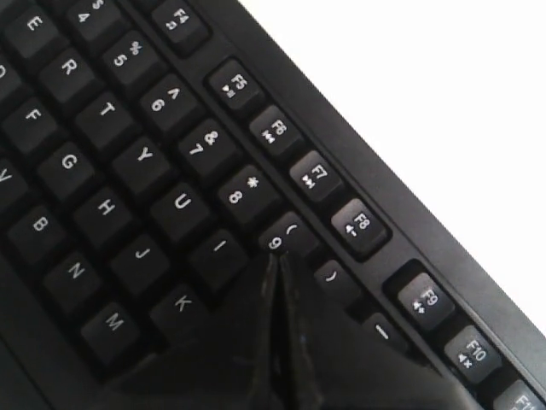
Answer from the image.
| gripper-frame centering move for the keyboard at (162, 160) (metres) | 0.035 left and 0.036 up |
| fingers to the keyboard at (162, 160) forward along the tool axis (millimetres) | 24 |
